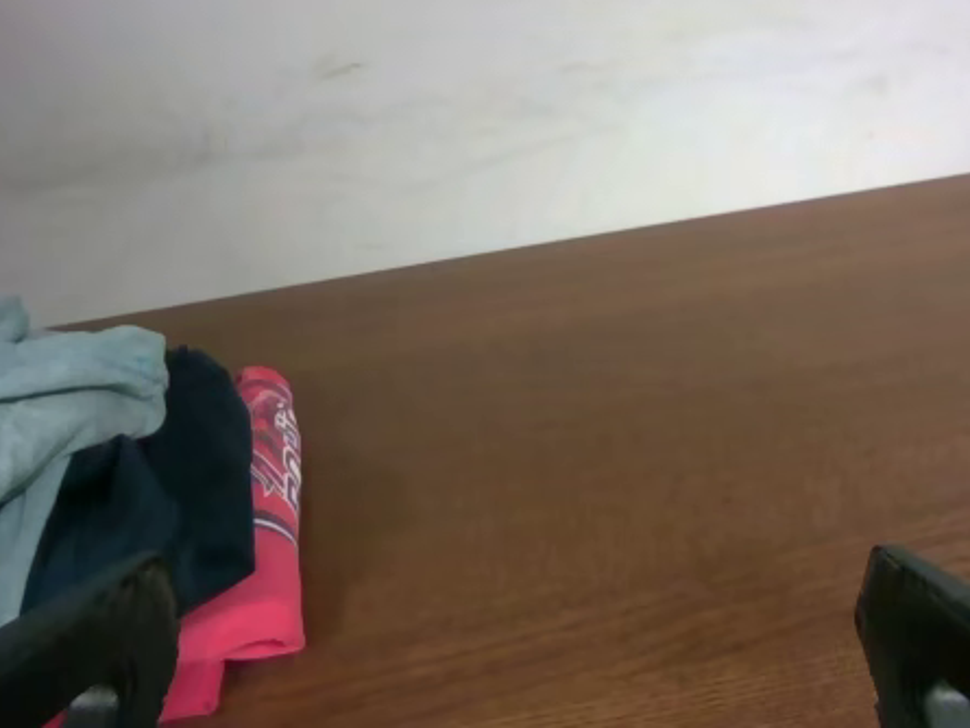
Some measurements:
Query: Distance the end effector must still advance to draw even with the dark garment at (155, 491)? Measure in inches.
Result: approx. 6 inches
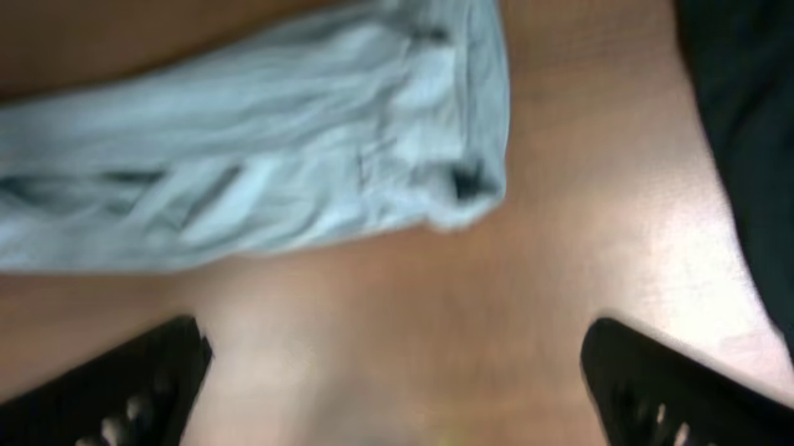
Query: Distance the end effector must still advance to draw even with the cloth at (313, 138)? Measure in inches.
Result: approx. 8 inches
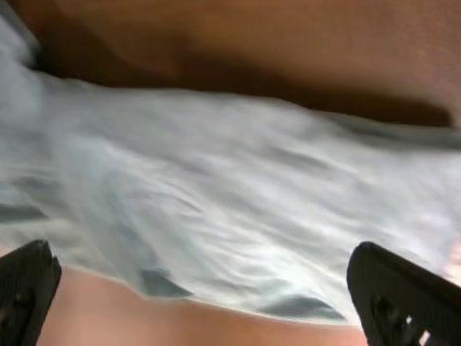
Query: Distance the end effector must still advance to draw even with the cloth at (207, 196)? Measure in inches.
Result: approx. 3 inches
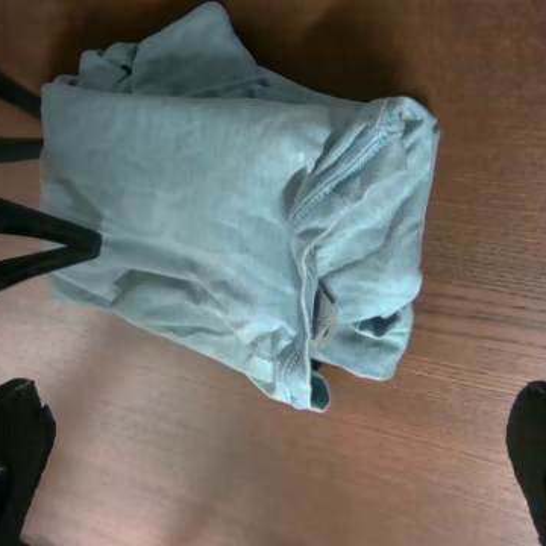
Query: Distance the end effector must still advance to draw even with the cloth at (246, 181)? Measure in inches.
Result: approx. 6 inches
